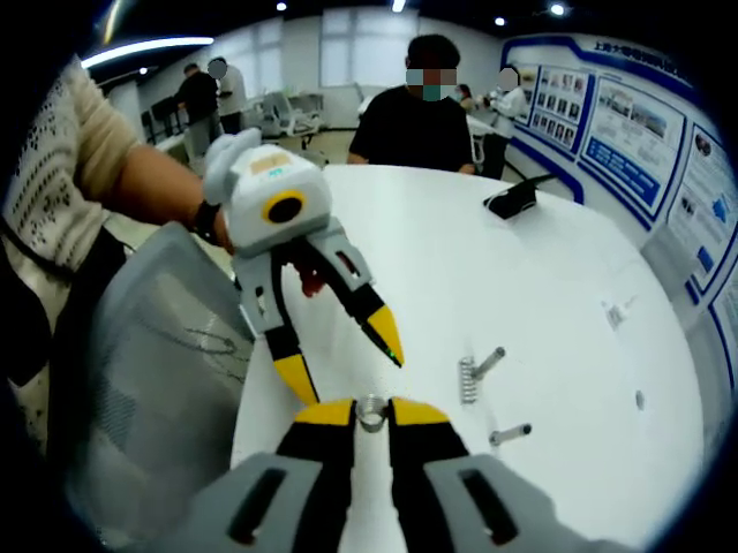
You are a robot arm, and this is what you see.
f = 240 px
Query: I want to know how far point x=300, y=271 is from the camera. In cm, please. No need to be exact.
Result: approximately 22 centimetres
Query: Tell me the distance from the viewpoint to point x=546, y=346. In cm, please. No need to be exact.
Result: approximately 26 centimetres
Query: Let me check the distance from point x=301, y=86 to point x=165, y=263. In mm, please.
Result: approximately 4731 millimetres
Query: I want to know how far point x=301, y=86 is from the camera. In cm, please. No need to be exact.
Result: approximately 314 centimetres
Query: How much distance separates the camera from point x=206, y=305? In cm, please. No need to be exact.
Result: approximately 23 centimetres
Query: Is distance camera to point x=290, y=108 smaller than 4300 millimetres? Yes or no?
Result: yes
